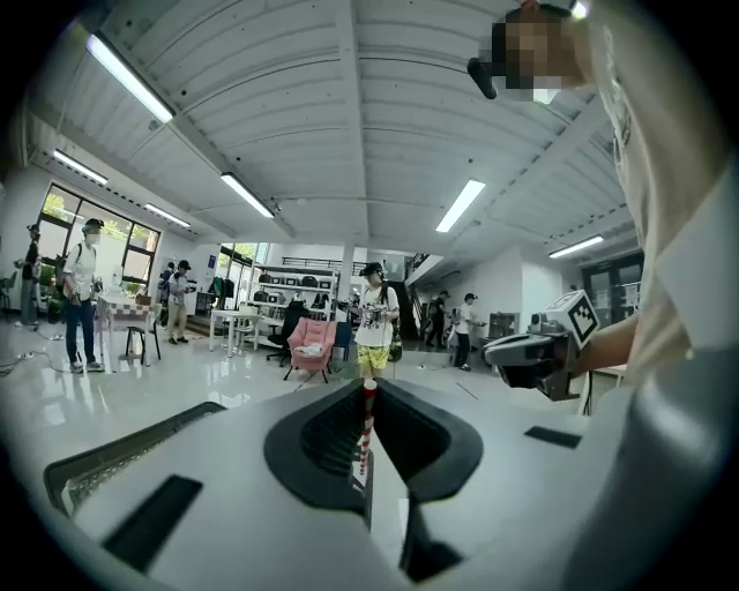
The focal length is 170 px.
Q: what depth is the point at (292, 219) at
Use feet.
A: About 11.7 feet
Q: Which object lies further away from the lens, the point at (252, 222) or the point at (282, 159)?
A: The point at (252, 222)
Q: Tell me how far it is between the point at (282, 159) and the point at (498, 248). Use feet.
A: About 15.3 feet
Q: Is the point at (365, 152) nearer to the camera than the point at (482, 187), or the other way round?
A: The point at (482, 187)
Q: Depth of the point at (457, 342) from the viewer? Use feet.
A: About 12.4 feet
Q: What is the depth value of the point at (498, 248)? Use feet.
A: About 11.7 feet
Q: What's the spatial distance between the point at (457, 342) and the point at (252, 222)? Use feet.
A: About 18.6 feet
